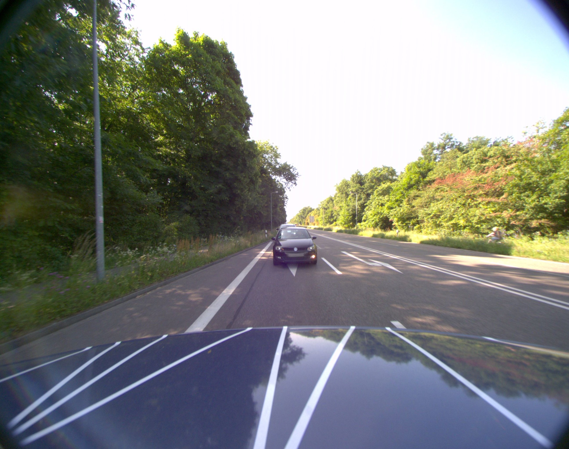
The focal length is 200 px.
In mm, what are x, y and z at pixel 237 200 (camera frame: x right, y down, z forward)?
(-4024, -2180, 16718)

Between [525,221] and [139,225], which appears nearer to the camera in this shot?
[139,225]

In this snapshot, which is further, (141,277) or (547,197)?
(547,197)

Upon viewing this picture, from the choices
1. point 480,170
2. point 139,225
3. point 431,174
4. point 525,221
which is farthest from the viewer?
point 431,174

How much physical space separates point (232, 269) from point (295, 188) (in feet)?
116

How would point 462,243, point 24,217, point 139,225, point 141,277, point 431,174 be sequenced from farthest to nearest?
point 431,174 → point 462,243 → point 139,225 → point 24,217 → point 141,277

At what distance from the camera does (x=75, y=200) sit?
7.26m

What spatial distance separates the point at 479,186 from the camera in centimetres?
1762

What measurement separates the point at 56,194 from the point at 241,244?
753 cm

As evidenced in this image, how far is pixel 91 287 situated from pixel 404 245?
1781 centimetres

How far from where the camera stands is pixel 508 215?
14024 mm

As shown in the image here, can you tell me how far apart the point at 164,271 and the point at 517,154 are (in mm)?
26732

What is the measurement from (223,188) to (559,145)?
25.6 m

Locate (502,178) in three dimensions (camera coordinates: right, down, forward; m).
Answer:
(16.74, -3.72, 15.44)

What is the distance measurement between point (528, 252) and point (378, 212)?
23750mm

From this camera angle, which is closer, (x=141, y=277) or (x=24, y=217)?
(x=141, y=277)

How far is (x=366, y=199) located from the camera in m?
44.6

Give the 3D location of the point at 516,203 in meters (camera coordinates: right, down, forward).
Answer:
(17.02, -1.73, 14.73)

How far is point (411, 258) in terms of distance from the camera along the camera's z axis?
30.5 feet

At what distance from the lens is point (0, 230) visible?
5511 millimetres

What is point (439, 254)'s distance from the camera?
36.2 ft

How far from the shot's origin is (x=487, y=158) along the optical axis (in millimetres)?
18622

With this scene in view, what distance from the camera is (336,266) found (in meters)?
7.82
